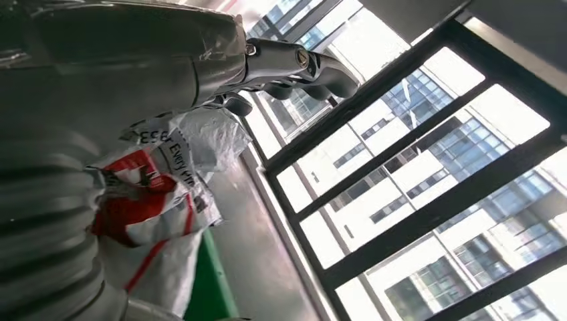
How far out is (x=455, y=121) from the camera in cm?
245.4

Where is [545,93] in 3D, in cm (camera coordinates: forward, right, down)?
(210.3, 192.8, -50.8)

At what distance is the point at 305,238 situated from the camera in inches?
116.29

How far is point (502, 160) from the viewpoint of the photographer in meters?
2.177

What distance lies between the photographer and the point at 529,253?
203.9 centimetres

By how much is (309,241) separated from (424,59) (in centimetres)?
207.6

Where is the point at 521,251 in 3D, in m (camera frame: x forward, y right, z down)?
(2.065, 1.714, 0.650)

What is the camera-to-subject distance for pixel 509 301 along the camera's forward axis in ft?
6.670

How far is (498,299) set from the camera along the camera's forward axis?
6.753ft

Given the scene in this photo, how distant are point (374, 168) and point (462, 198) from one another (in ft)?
2.549

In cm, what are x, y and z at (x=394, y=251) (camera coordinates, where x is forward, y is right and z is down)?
(251.6, 95.4, 78.0)

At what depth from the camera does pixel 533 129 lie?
213.0 cm

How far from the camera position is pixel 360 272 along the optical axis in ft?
8.656

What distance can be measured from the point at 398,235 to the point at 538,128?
1.332 meters

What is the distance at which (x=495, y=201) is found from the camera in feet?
7.292
